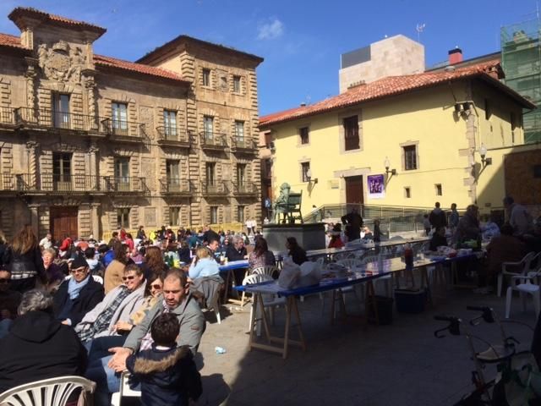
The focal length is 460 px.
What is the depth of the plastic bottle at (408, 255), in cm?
687.5
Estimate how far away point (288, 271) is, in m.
5.38
